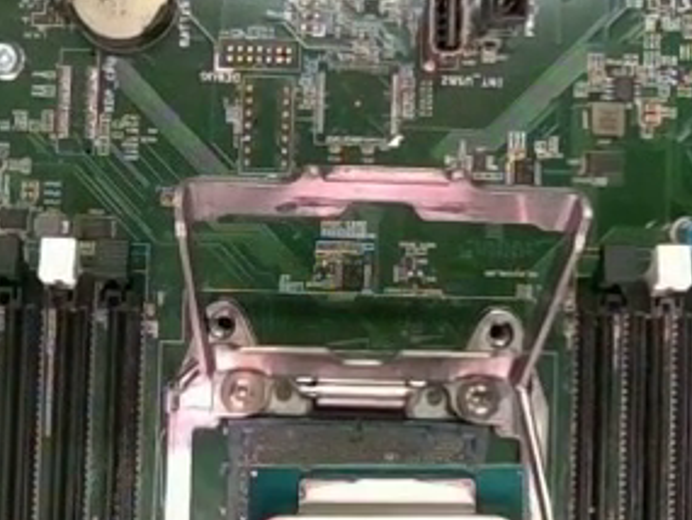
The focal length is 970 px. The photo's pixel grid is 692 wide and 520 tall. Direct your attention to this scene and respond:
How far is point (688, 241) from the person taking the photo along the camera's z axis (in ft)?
0.63

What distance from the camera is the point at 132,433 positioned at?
0.19 m

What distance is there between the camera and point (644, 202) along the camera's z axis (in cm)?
19.8

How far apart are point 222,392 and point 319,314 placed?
2.5 centimetres

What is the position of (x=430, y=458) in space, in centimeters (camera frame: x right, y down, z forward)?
(1.6, 3.7, 18.6)

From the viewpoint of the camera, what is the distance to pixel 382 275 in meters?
0.20

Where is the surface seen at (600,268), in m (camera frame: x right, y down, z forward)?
(0.049, 0.001, 0.185)

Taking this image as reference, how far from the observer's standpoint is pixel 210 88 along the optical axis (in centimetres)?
19.5

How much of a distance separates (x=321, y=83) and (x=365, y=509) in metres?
0.09

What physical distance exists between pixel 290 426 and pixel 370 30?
0.266 feet

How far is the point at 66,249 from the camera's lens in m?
0.18

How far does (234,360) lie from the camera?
0.626 feet

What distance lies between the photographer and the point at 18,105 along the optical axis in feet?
0.64

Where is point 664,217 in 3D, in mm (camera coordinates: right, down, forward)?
(65, -9, 199)

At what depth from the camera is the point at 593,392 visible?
0.20 metres

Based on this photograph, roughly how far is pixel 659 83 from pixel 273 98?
0.08 m

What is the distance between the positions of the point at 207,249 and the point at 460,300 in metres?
0.05

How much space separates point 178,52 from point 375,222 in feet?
0.17
